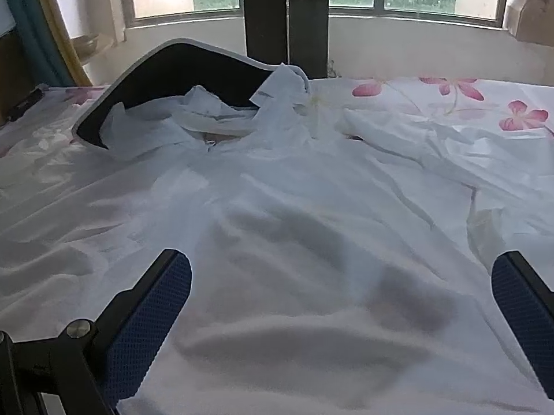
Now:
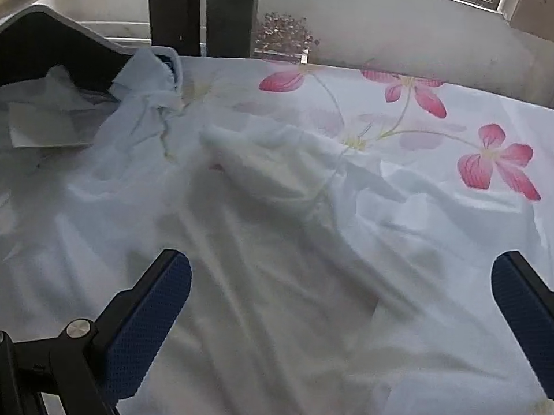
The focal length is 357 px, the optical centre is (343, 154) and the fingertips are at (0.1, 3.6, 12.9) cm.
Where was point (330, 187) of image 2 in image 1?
[429, 137]
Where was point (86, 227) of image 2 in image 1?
[273, 177]
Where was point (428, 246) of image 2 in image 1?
[494, 162]
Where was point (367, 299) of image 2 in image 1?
[471, 189]
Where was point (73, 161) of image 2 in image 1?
[238, 143]
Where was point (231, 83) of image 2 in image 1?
[332, 94]
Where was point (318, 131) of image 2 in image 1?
[405, 114]
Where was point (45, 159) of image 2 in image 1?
[212, 145]
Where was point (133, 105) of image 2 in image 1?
[277, 104]
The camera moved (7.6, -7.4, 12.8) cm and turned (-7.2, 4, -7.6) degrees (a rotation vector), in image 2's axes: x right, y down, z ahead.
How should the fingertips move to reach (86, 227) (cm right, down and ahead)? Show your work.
In image 1: (273, 177)
Lens distortion: too large to triangulate
Estimated depth ≈ 17.3 cm
Right of the camera ≈ -15.7 cm
Down from the camera ≈ 4.5 cm
Offset = (right, down, depth) - fingertips = (-15.7, 4.5, 17.3) - (0.1, 3.6, 12.9) = (-15.8, 0.9, 4.4) cm
If I closed now, would that point be between the fingertips? no
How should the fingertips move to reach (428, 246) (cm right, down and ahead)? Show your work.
In image 1: (494, 162)
Lens distortion: small
Without the rotation = (494, 162) rotated by (7.2, -4, 7.6) degrees = (466, 135)
Parallax in y = 135 - 246 = -111 px
Pixels from centre = 135 - 154 = -19 px
Depth = (focal length × move down - pixels from centre × move ahead) / parallax = (357 × (-7.4) - (-19) × 12.8) / (-111) = (-2641.8 - (-243.2)) / (-111) = -2398.6 / (-111) = 21.6 cm
Right of the camera ≈ 5.4 cm
Down from the camera ≈ 5.8 cm
Offset = (right, down, depth) - fingertips = (5.4, 5.8, 21.6) - (0.1, 3.6, 12.9) = (5.3, 2.2, 8.7) cm
If I closed now, would that point be between the fingertips? no
